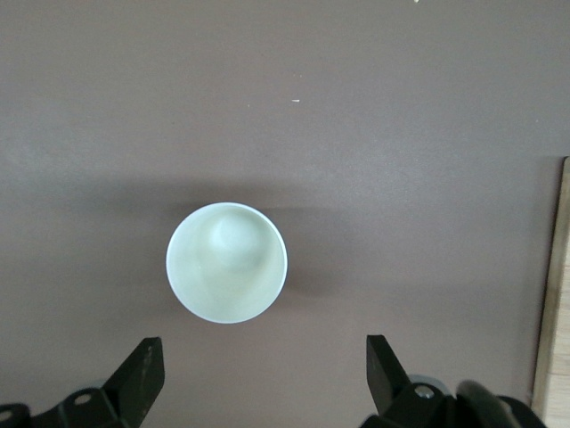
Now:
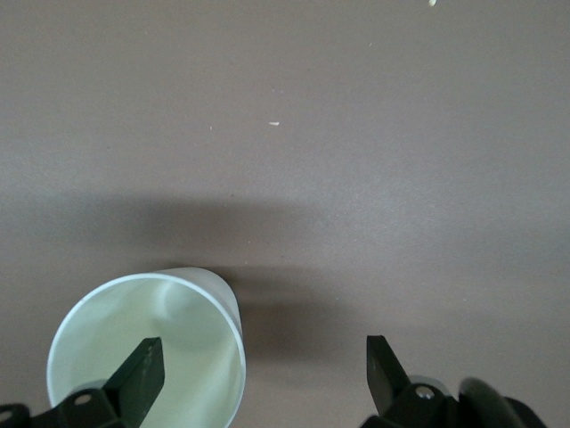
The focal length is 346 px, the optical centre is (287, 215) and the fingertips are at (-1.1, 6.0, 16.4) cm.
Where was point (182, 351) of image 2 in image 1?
[233, 271]
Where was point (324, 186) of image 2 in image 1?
[334, 147]
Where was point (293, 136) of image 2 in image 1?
[310, 110]
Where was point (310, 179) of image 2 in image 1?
[323, 142]
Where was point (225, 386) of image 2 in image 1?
[269, 286]
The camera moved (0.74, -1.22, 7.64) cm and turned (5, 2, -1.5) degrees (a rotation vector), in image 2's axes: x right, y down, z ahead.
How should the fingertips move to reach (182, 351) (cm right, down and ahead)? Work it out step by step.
Same point in image 1: (233, 271)
Lens distortion: small
With the camera's turn undone = (233, 271) rotated by (-5, -2, 1.5) degrees = (218, 301)
Parallax in y = 301 - 351 = -50 px
Pixels from centre = 301 - 215 = 86 px
Depth = (focal length × move down - pixels from centre × move ahead) / parallax = (346 × (-1.22) - 86 × 7.64) / (-50) = (-422.12 - 657.04) / (-50) = -1079.16 / (-50) = 21.6 cm
Right of the camera = (x - centre x) × depth / focal length = (182 - 287) × 21.6 / 346 = -6.6 cm
Down from the camera = (y - centre y) × depth / focal length = (351 - 215) × 21.6 / 346 = 8.5 cm
Offset = (right, down, depth) - fingertips = (-6.6, 8.5, 21.6) - (-1.1, 6.0, 16.4) = (-5.5, 2.5, 5.2) cm
Would the fingertips close on that exact spot? no
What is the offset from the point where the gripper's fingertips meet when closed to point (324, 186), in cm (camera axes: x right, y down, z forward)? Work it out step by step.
Same point in image 1: (334, 147)
Lens distortion: small
With the camera's turn undone = (334, 147) rotated by (-5, -2, 1.5) degrees = (323, 179)
Parallax in y = 179 - 186 = -7 px, too small to triangulate
Depth ≈ 21.1 cm
Right of the camera = (x - centre x) × depth / focal length = (324 - 287) × 21.1 / 346 = 2.3 cm
Down from the camera = (y - centre y) × depth / focal length = (186 - 215) × 21.1 / 346 = -1.8 cm
Offset = (right, down, depth) - fingertips = (2.3, -1.8, 21.1) - (-1.1, 6.0, 16.4) = (3.4, -7.8, 4.7) cm
Would the fingertips close on that exact spot? no
